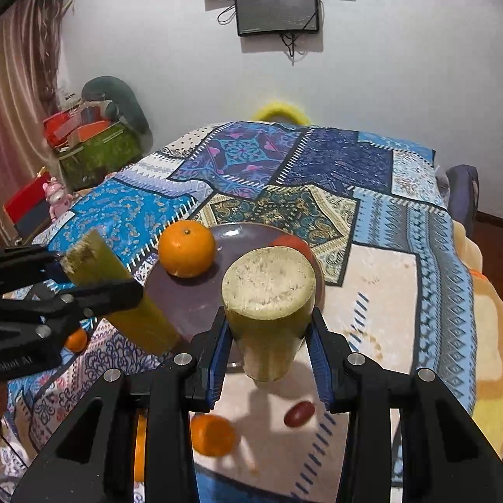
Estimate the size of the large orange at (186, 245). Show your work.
Actual span ≈ 6.3 cm
Edges: (186, 220), (186, 277)
Apparent span = 277 − 220 = 57 px
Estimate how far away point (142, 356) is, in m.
0.204
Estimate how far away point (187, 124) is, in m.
1.257
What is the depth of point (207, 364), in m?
0.075
